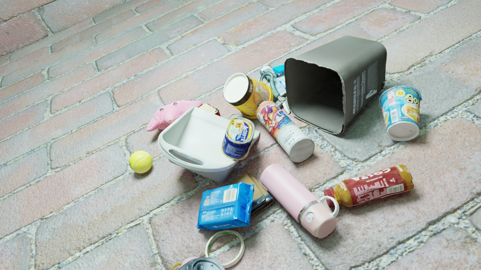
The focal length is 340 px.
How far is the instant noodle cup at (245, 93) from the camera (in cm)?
102.3
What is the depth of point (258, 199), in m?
0.807
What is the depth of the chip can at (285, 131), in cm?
93.2
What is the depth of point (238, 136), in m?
0.854
